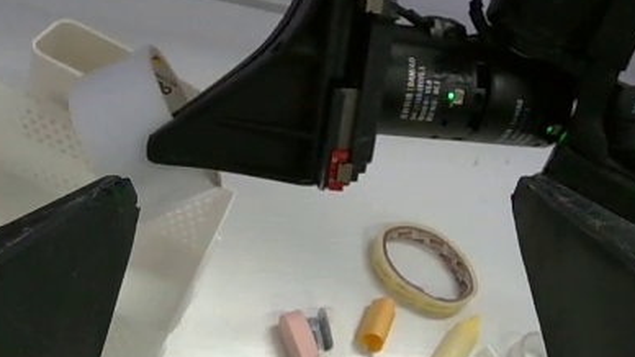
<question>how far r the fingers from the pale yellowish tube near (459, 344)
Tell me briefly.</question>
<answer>Straight-line range from the fingertips to the pale yellowish tube near (459, 344): 441 mm.</answer>
